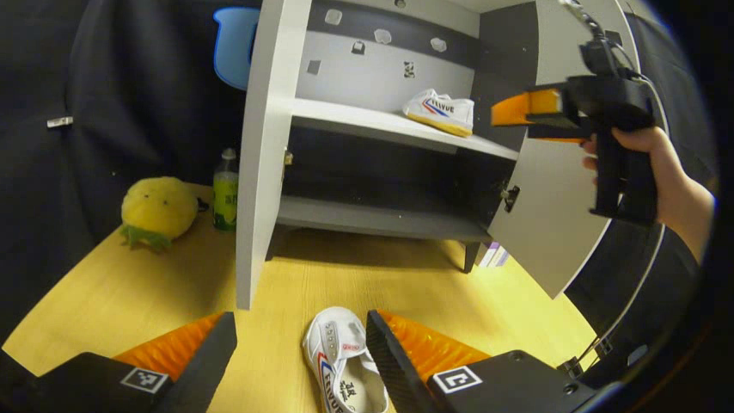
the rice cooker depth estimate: rice cooker not visible
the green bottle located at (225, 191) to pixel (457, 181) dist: 57.8 cm
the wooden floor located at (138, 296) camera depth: 30.7 cm
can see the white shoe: true
